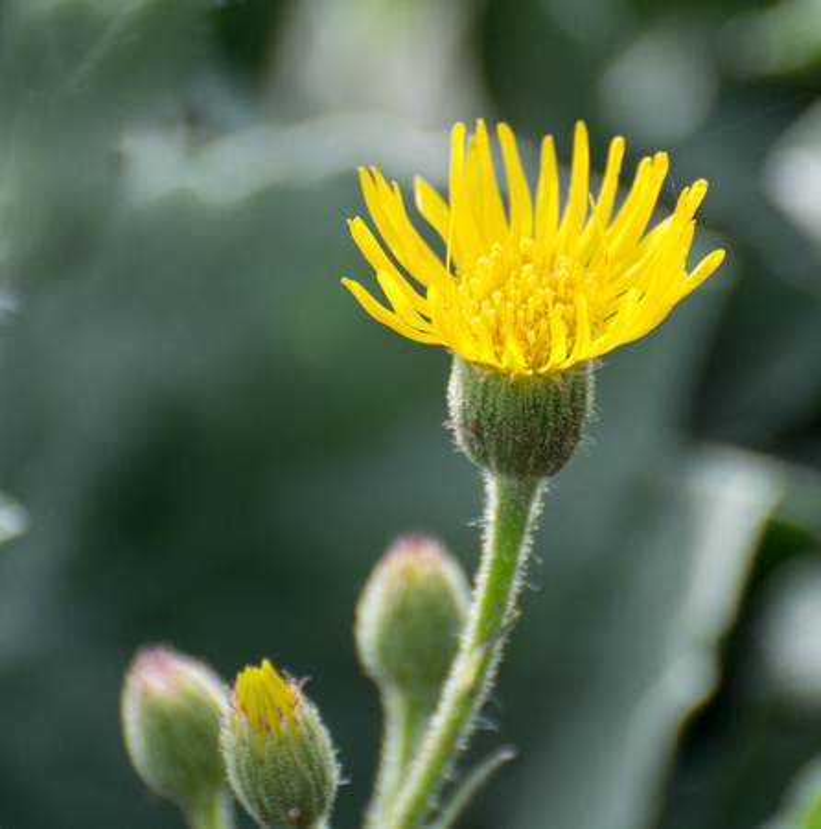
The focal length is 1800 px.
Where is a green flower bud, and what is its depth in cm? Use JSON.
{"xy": [175, 728], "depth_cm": 10.7}
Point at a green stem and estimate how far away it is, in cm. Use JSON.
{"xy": [394, 750], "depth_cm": 11.1}
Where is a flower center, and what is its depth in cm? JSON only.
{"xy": [527, 303], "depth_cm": 9.9}
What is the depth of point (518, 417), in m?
0.094
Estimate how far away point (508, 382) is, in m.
0.095
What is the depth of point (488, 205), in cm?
10.1
